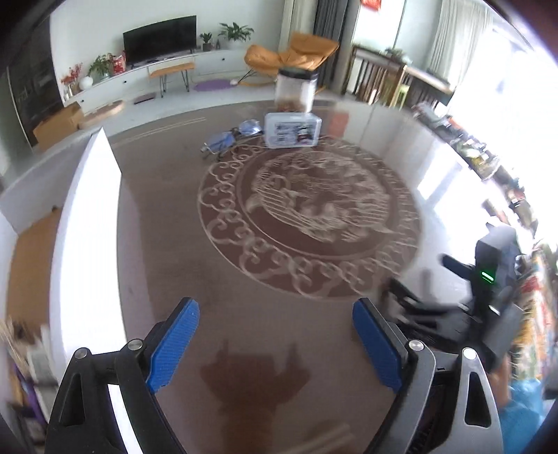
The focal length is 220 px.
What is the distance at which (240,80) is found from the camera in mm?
1767

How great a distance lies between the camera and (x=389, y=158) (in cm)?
41.0

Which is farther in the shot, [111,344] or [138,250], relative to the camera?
[138,250]

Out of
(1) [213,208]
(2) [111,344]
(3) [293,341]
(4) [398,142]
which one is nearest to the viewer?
(2) [111,344]

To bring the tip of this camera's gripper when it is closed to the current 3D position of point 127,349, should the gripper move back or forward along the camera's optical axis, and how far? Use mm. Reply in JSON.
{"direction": "back", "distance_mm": 67}

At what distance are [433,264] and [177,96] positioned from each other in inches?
99.12

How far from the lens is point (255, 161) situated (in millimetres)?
345

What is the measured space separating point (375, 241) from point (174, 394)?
30.8cm

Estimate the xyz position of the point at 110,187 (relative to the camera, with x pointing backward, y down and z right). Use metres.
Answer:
(-0.235, -0.079, -0.232)

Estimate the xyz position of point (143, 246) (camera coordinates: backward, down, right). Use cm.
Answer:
(-24.1, 0.4, -16.6)

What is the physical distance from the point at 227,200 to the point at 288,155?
0.15 meters

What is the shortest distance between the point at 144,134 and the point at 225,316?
446 mm

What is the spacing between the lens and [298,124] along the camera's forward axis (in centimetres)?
32.8

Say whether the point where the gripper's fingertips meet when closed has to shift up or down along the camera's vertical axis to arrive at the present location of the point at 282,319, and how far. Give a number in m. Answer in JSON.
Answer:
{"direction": "down", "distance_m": 0.044}

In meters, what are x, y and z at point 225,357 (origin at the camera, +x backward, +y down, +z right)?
(-0.187, 0.113, -0.046)

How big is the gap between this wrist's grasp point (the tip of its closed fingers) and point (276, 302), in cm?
9.6

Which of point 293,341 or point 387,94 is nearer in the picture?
point 293,341

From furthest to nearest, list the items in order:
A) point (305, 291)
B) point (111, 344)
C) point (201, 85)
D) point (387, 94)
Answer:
1. point (201, 85)
2. point (387, 94)
3. point (305, 291)
4. point (111, 344)

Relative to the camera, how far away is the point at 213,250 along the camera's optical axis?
24.9 centimetres

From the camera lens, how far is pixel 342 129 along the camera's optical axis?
45.5 centimetres

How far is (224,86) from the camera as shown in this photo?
1.89 m

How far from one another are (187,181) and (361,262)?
0.909 ft

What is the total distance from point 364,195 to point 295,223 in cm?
13.9

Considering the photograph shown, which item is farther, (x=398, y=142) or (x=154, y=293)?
(x=398, y=142)

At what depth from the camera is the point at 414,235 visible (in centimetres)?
29.4

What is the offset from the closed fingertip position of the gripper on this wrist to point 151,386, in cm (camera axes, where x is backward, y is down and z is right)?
(7.6, 1.6, -4.2)

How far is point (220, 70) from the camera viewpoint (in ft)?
6.42
